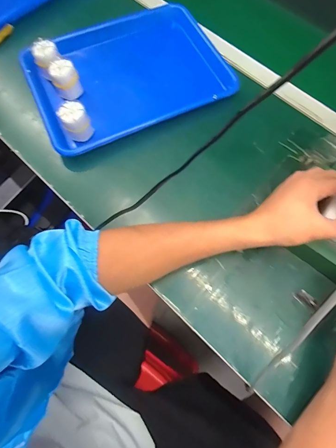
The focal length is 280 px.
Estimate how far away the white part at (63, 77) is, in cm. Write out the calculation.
Opposite edges: (56, 60), (75, 99)
True size ≈ 7.4 cm
Apparent size = √((75 - 56)² + (99 - 60)²) = 43 px
Distance from the camera = focal length × true size / apparent size = 280 × 7.4 / 43 = 48.2 cm
